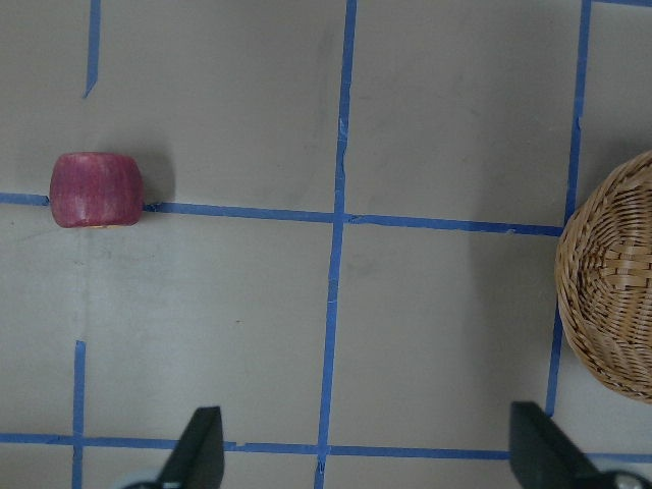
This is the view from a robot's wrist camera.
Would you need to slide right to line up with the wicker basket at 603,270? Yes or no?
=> Yes.
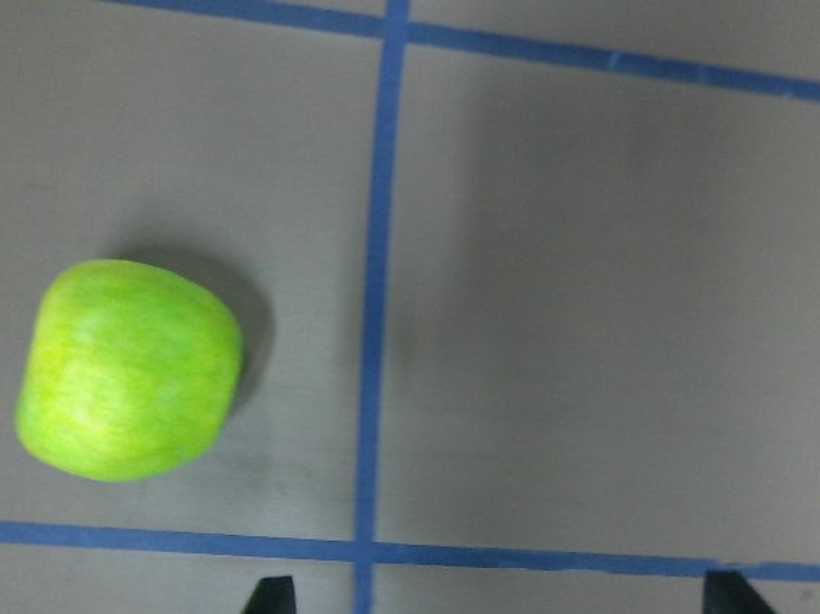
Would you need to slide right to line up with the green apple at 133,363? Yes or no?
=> No.
